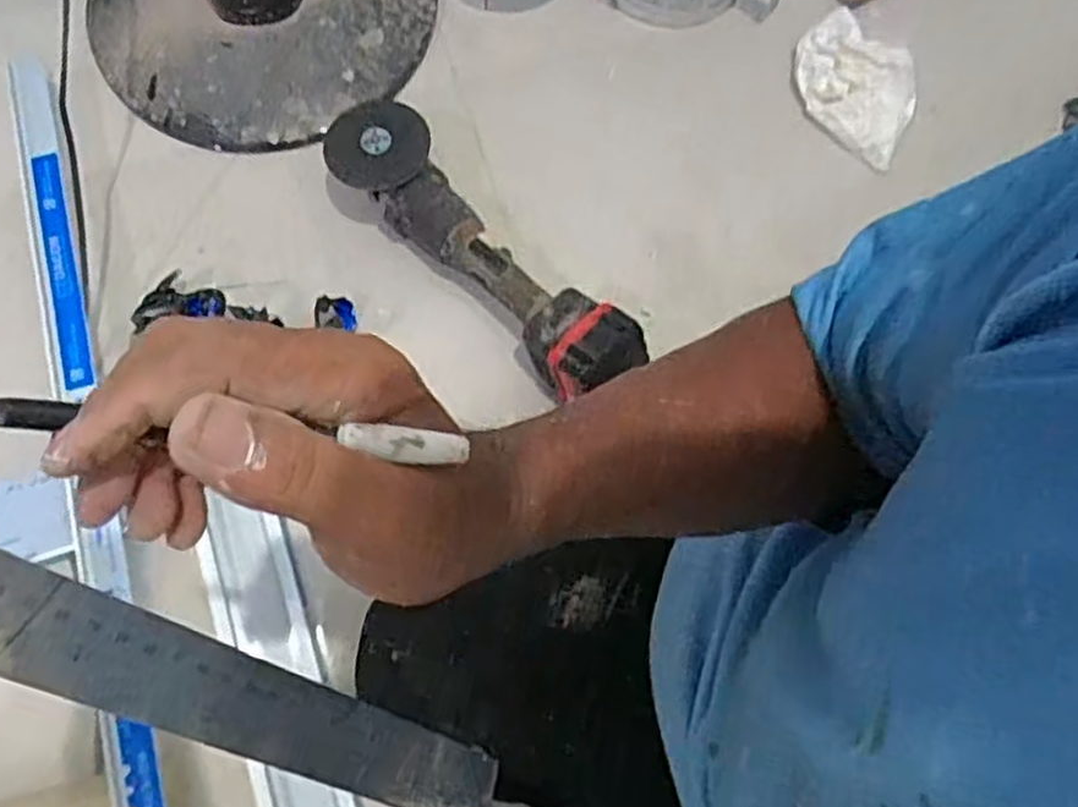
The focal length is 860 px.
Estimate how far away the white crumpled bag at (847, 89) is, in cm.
94.1
